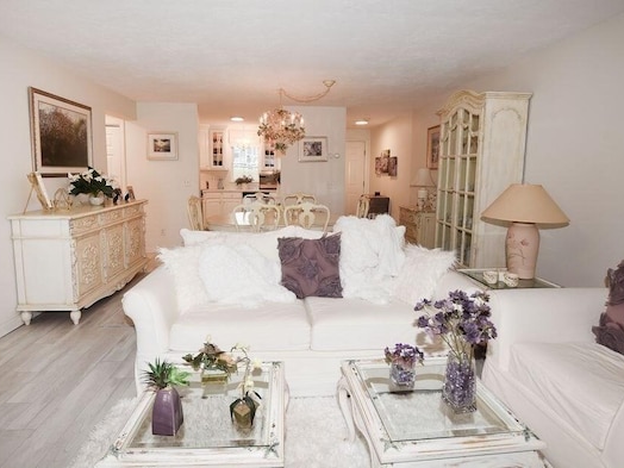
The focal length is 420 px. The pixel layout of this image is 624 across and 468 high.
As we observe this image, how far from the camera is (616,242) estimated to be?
9.39ft

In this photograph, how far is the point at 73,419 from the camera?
7.36 ft

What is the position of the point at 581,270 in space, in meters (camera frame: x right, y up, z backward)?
(2.08, -0.28, -3.21)

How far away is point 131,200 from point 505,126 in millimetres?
4288

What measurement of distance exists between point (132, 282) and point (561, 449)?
4766 millimetres

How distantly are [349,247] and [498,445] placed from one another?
66.2 inches

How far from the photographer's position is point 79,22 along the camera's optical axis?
3028 millimetres

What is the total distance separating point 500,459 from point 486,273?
5.66 ft

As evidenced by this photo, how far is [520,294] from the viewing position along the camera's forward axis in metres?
2.26

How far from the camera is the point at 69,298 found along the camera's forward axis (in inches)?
142

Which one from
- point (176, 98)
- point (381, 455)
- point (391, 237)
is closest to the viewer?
point (381, 455)

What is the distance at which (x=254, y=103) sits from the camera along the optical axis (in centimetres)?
640

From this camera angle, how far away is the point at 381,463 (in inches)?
55.0

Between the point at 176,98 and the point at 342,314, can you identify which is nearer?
the point at 342,314

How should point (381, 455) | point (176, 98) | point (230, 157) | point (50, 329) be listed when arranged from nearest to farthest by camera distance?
point (381, 455), point (50, 329), point (176, 98), point (230, 157)

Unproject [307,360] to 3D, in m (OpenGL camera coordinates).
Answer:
(-0.02, -0.73, -2.43)

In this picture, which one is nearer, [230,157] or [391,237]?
[391,237]

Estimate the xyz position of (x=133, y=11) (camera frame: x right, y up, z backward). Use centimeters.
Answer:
(-120, 150, -281)

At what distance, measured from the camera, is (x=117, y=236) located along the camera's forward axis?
4529 mm

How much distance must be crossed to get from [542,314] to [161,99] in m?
5.93

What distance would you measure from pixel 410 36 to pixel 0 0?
2.83m

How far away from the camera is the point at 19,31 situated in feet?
10.7

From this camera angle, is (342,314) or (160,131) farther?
(160,131)
